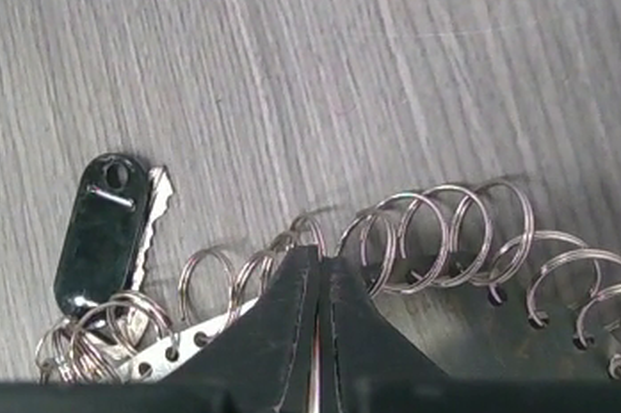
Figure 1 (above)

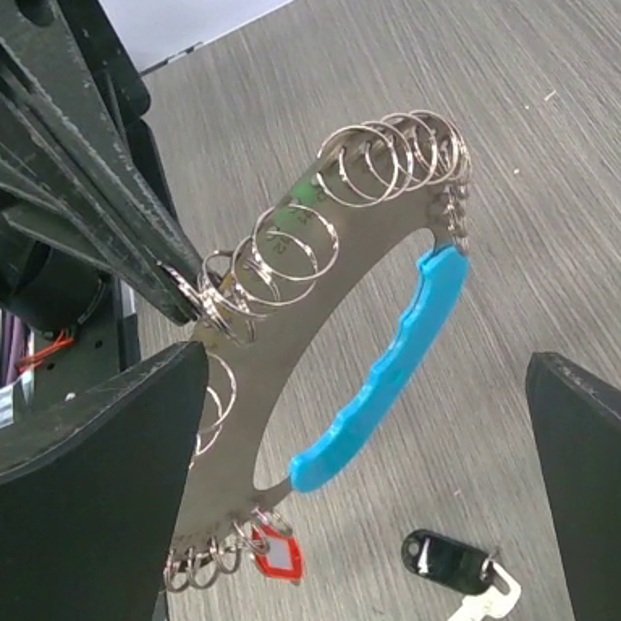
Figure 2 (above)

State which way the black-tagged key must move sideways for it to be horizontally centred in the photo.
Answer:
left
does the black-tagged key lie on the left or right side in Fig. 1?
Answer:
left
